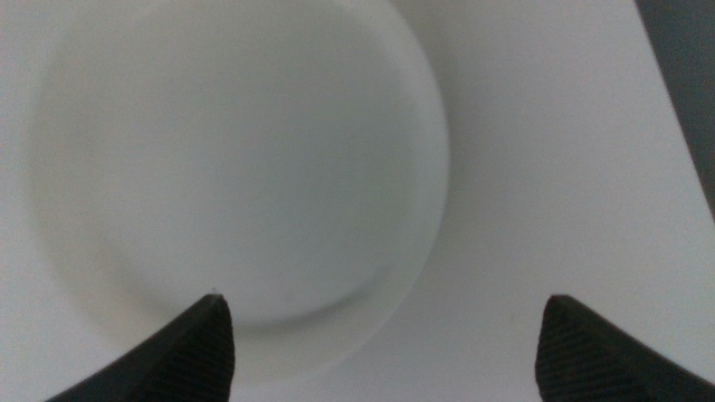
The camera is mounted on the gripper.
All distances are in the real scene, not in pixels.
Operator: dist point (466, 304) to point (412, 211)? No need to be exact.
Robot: ~2 in
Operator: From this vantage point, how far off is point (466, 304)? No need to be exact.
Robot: ~9 in
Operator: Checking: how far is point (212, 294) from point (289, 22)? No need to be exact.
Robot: ~5 in
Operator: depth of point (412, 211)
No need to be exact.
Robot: ~8 in
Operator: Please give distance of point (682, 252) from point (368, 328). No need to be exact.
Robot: ~5 in
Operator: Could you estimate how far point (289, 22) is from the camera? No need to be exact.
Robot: ~9 in
